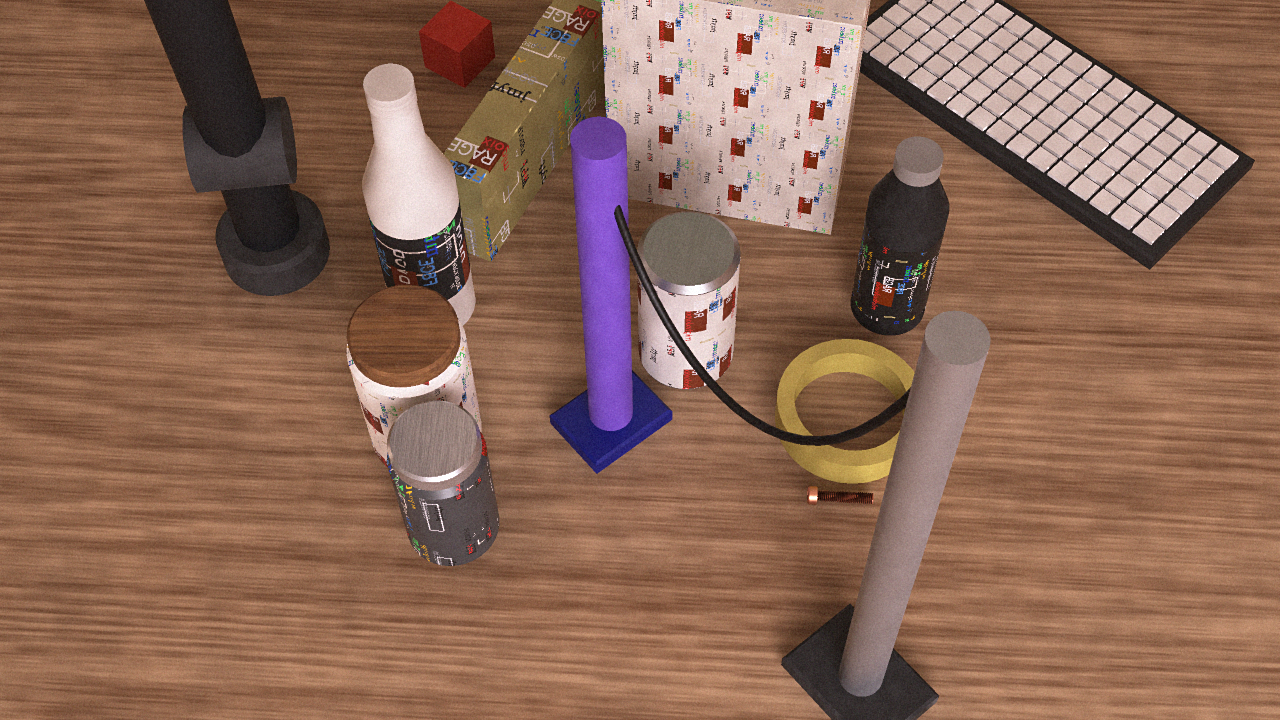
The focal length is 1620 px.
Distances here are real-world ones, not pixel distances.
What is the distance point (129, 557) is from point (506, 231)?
34.7cm

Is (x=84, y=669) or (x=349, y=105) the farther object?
(x=349, y=105)

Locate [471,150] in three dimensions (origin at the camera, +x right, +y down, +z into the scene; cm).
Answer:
(-11.6, -14.4, 111.6)

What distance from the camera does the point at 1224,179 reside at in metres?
1.195

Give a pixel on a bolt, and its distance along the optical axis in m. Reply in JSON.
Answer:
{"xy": [837, 496], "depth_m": 1.063}

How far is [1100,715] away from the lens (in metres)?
0.991

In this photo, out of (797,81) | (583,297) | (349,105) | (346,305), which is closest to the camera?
(583,297)

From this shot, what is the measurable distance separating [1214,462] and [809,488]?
0.899 ft

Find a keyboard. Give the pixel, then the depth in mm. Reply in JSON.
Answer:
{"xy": [1053, 119], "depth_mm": 1223}

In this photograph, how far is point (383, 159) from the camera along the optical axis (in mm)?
1003

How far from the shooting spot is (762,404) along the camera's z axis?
111.1 cm

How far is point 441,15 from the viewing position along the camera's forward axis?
1255 millimetres

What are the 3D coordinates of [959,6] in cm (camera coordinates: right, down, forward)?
(25.3, -28.0, 128.7)

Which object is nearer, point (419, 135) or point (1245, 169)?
point (419, 135)

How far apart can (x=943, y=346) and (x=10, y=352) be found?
28.98 inches

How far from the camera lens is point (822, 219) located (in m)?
1.175

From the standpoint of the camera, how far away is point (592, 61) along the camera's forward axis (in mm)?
1213

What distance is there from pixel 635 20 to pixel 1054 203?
35.9 centimetres

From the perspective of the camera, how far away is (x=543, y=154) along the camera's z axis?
46.93 inches
